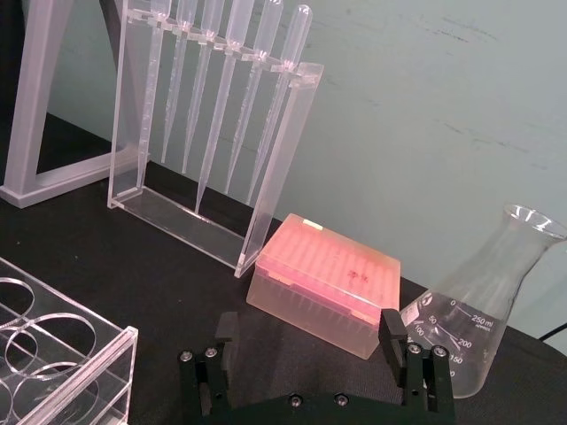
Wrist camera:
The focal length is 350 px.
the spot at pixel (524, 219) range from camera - 24.4 cm
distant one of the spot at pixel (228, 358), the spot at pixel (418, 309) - the spot at pixel (418, 309)
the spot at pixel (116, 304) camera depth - 25.5 cm
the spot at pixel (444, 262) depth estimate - 69.5 cm
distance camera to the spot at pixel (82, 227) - 31.1 cm
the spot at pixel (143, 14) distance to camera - 26.4 cm
